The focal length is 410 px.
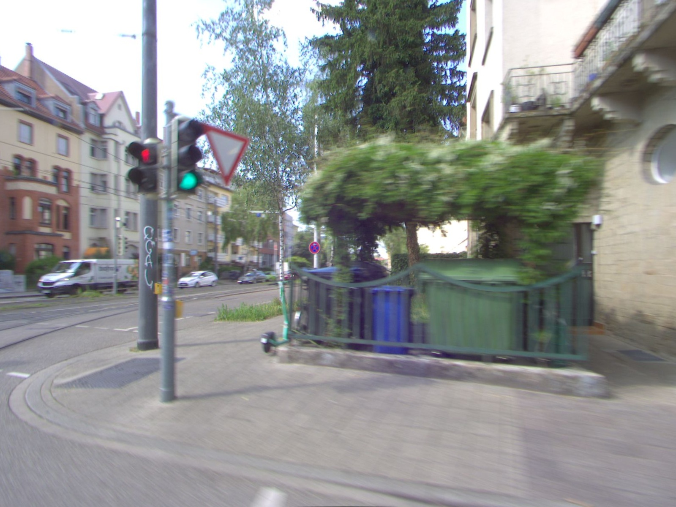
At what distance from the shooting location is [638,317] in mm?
7323

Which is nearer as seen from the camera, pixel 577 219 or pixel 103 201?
pixel 577 219

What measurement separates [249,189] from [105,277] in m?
17.6

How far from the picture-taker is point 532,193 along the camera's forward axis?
4873 millimetres

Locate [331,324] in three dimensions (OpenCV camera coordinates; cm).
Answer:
(-9, 102, 619)

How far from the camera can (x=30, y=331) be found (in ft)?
32.8

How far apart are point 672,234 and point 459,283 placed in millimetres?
3863

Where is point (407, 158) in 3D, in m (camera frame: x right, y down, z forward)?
(0.94, -1.23, 5.58)

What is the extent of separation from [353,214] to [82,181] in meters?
44.0

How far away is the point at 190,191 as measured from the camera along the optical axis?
4.74 meters

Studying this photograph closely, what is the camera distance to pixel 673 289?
6.35 metres

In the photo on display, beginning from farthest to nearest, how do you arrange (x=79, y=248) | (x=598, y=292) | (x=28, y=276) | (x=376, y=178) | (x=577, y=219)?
(x=79, y=248), (x=28, y=276), (x=598, y=292), (x=376, y=178), (x=577, y=219)

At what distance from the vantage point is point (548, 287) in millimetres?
4985

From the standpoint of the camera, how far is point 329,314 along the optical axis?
6.60 m

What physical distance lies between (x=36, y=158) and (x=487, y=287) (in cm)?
4315

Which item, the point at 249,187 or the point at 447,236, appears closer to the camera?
the point at 447,236

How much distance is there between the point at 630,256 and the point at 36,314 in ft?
54.5

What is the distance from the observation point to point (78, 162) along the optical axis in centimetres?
4115

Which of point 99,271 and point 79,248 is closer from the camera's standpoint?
point 99,271

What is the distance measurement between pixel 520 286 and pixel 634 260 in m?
3.90

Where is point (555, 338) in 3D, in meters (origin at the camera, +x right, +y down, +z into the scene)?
(2.64, 0.99, 4.97)

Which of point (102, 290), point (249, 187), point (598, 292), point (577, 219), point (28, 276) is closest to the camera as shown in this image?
point (577, 219)

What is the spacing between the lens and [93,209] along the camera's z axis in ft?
142
